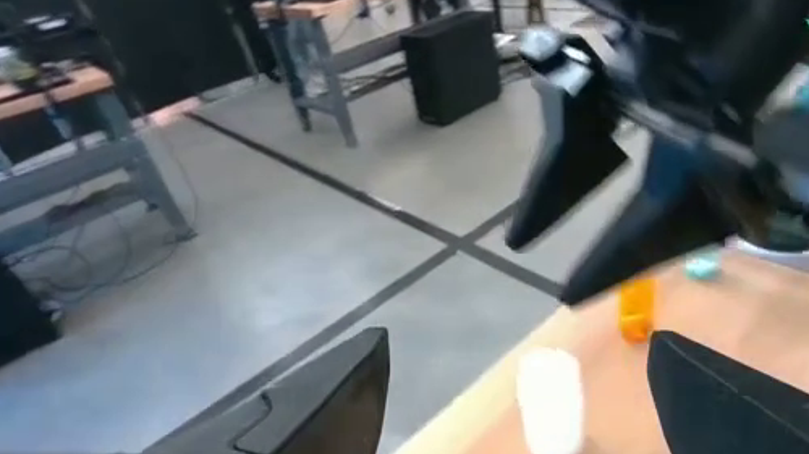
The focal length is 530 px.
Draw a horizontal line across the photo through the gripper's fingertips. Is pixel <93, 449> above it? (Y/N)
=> N
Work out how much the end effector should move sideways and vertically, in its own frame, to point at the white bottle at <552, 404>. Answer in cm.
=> Right by 2.6 centimetres, then down by 10.5 centimetres
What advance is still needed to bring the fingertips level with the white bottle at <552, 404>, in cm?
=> ~13.4 centimetres
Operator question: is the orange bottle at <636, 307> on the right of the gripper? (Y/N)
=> Y
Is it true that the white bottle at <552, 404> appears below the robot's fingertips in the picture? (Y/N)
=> Y
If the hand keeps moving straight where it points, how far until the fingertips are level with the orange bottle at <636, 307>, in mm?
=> ~225 millimetres
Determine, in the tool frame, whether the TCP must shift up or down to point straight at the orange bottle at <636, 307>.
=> Down
